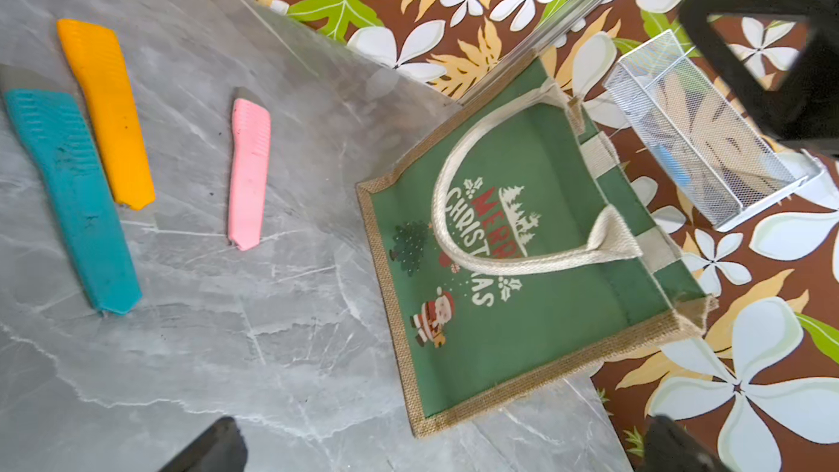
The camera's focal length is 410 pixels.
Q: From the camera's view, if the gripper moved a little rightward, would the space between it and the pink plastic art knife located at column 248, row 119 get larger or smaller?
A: larger
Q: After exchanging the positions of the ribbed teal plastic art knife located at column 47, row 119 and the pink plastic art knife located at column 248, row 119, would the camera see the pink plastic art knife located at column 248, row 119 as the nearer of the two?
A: yes
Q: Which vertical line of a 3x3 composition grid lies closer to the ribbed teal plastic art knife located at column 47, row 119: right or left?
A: left
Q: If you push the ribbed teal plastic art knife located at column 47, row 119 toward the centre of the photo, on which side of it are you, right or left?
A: left
